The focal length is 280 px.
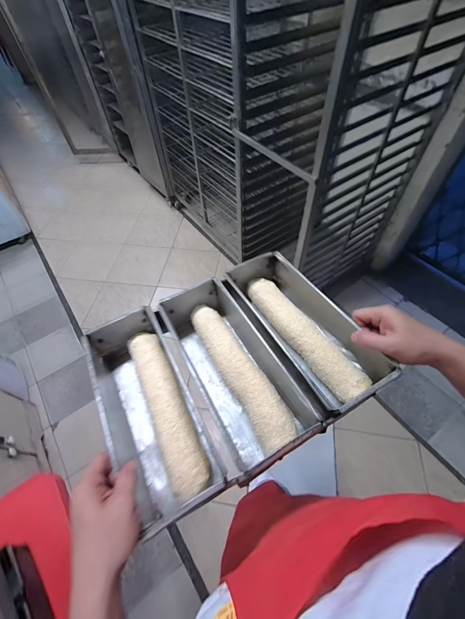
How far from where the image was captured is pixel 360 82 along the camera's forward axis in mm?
1467

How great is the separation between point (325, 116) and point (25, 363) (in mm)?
1960

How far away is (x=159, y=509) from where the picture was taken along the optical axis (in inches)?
15.58

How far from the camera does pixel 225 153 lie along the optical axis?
1.757m

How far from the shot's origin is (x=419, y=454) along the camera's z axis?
54.14 inches

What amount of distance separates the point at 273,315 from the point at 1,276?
2587mm

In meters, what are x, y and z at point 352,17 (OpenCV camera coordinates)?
(0.282, -0.689, 0.657)

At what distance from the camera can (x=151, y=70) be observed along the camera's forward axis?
1808mm

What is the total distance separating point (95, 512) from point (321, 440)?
4.310 ft

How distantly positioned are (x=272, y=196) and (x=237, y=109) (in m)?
0.685

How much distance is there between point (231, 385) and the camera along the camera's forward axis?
47.0 centimetres

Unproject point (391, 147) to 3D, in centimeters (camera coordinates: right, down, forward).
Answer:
(78.9, -80.2, 138.2)

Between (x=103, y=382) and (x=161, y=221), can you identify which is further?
(x=161, y=221)

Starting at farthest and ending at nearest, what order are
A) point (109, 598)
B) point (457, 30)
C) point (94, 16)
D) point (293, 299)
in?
point (94, 16)
point (457, 30)
point (293, 299)
point (109, 598)

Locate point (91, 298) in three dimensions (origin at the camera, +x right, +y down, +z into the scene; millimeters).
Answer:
(-1026, -83, 2031)

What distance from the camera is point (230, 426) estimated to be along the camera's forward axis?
45.7 centimetres

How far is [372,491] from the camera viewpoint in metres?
1.275

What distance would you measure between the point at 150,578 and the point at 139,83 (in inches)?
109.56

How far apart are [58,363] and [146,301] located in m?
0.680

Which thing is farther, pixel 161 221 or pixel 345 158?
pixel 161 221

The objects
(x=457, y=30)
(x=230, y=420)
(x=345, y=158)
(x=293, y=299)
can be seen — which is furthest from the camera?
(x=345, y=158)

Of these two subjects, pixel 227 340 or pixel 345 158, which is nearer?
pixel 227 340

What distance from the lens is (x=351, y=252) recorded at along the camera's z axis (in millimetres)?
1931
